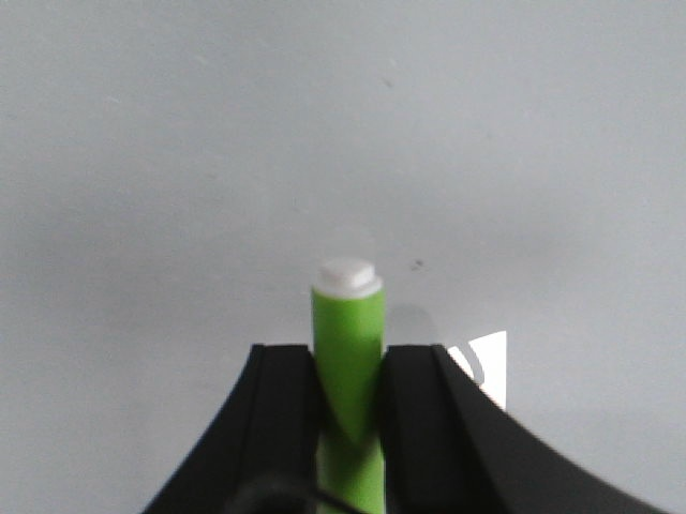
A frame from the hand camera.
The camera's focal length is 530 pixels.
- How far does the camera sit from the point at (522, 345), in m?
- 0.157 m
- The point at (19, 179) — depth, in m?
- 0.152 m
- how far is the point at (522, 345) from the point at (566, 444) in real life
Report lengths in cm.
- 3.5 cm
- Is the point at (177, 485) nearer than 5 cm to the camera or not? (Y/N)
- N
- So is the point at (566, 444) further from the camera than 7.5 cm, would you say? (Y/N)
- Y
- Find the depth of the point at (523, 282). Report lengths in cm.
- 15.4 cm
